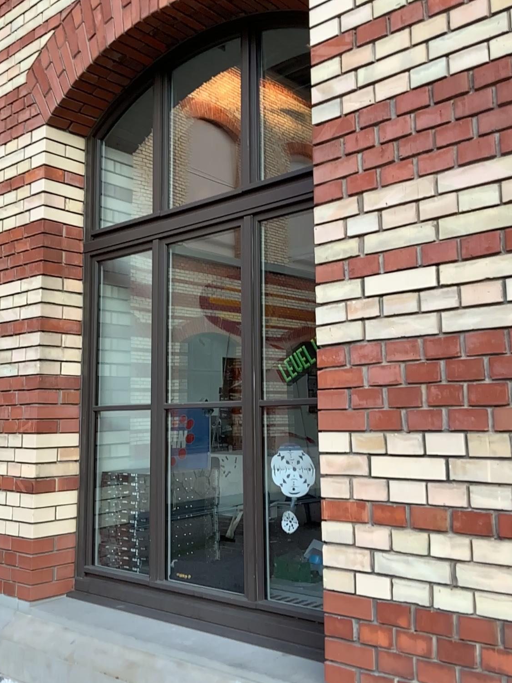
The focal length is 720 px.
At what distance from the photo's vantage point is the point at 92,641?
3.00m

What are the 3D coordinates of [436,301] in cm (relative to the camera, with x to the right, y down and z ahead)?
(53, -12, 211)

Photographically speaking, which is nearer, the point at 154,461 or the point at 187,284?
the point at 154,461

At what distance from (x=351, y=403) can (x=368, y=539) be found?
1.36 feet

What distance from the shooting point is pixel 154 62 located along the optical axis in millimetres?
3380

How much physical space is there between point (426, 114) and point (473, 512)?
118 cm

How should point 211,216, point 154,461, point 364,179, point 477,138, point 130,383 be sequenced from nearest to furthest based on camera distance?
point 477,138
point 364,179
point 211,216
point 154,461
point 130,383

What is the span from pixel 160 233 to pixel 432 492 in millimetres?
1869

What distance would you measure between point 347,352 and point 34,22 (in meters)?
2.74

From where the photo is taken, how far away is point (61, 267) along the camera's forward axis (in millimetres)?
3673

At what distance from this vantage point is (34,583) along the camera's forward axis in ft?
11.6

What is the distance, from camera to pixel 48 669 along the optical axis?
313 centimetres

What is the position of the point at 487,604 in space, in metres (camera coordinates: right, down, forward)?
(0.62, 0.70, 1.94)

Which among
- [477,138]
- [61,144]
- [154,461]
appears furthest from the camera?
[61,144]

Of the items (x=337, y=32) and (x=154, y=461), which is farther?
(x=154, y=461)

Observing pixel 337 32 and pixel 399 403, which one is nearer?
pixel 399 403

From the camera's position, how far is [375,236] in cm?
227

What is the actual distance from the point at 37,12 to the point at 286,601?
10.5 feet

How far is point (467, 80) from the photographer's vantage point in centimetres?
209

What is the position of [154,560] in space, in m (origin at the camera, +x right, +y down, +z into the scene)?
(-0.48, 1.02, 3.42)

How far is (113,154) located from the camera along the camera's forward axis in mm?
4030

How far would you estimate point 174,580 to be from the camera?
326 cm

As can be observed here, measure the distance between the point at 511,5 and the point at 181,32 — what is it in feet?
5.33
